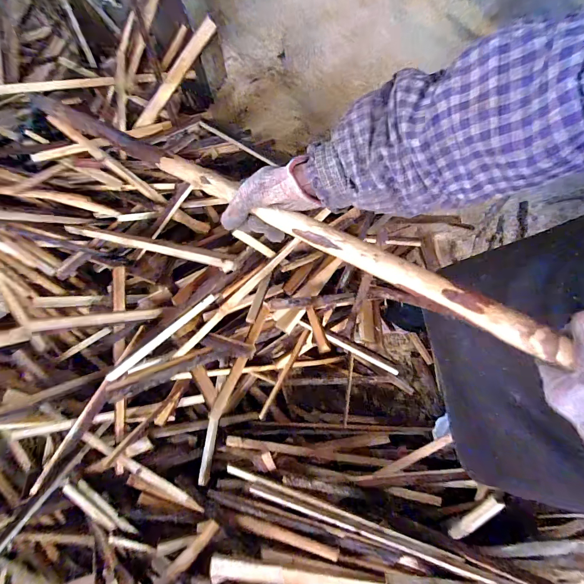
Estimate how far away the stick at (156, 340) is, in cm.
66.3
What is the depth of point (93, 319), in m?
0.64
